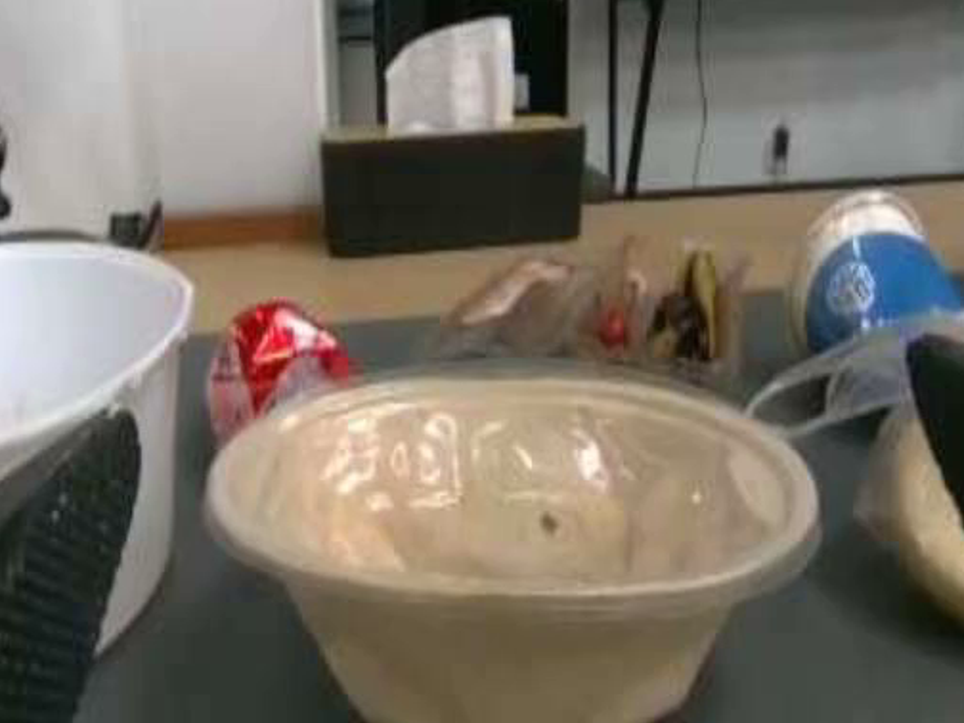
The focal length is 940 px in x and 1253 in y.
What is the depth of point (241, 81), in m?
0.827
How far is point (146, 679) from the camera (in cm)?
35.2
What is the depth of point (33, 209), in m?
0.883
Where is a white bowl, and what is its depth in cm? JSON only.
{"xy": [519, 553], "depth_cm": 36.8}
